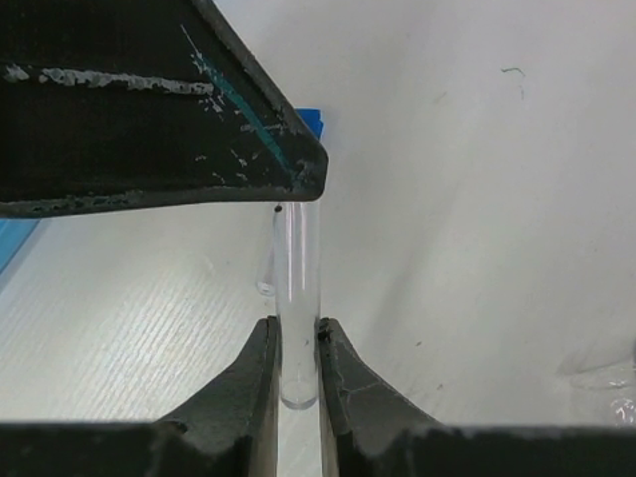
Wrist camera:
Quick one: the surface at x=567, y=223 or the surface at x=186, y=0, which is farther out from the camera? Reply in plain English.
Answer:
Of the surface at x=186, y=0 and the surface at x=567, y=223, the camera is farther from the surface at x=567, y=223.
please estimate depth for the surface at x=404, y=426
Reply in plain English.
Answer:
The depth at the surface at x=404, y=426 is 7.4 cm.
Seen from the camera, which is farther off, the surface at x=421, y=120 or the surface at x=161, y=191? Reply in plain English.
Answer:
Of the surface at x=421, y=120 and the surface at x=161, y=191, the camera is farther from the surface at x=421, y=120.
Estimate how far from the lens the surface at x=341, y=261 is. Reply in plain English.
Answer:
Measured from the camera, the surface at x=341, y=261 is 24.0 cm away.
What's the distance to the surface at x=513, y=362 from the camera position? Reply in plain English.
Answer:
The distance between the lens and the surface at x=513, y=362 is 22.9 cm.
